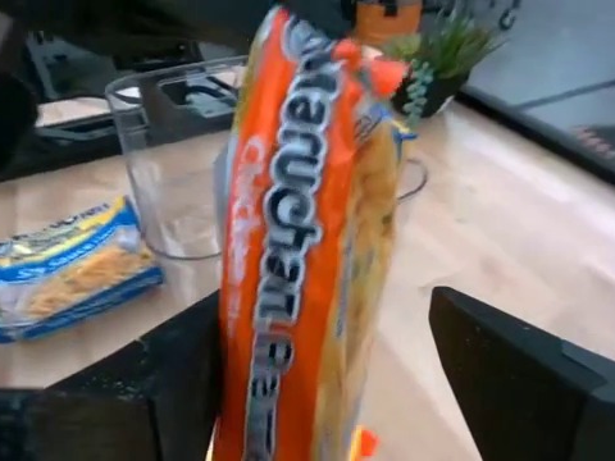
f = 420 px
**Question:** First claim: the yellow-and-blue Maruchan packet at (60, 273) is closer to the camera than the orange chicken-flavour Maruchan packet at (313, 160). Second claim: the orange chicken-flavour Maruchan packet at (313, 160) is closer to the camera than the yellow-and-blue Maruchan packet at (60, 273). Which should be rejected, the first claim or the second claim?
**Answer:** the first claim

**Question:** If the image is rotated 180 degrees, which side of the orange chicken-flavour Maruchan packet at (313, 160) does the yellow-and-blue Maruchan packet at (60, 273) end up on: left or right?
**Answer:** right

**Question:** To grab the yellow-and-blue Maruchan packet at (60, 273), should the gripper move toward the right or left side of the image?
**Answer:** left

